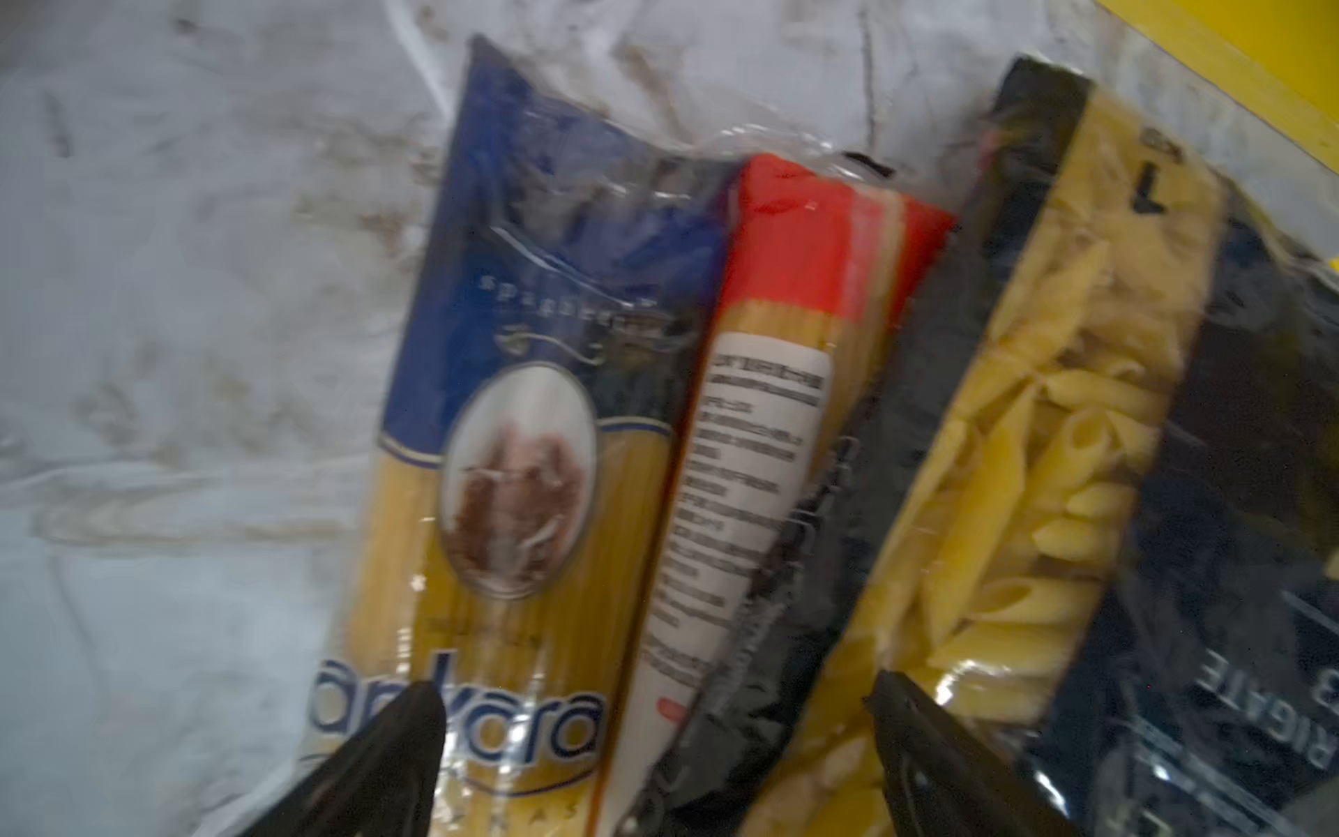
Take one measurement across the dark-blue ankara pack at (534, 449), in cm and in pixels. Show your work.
Physical size ≈ 7.2 cm
Opposite edges: (384, 413), (662, 481)
Size in pixels = sqrt((662 - 384)^2 + (481 - 413)^2) = 286 px
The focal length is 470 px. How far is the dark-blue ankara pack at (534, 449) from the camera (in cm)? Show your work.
Depth = focal length * physical size / size in pixels = 470 * 7.2 / 286 = 11.8 cm
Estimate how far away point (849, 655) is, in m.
0.09
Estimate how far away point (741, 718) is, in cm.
9.5
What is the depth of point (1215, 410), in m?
0.10
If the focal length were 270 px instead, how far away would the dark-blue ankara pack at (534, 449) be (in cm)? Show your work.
Depth = focal length * physical size / size in pixels = 270 * 7.2 / 286 = 6.8 cm
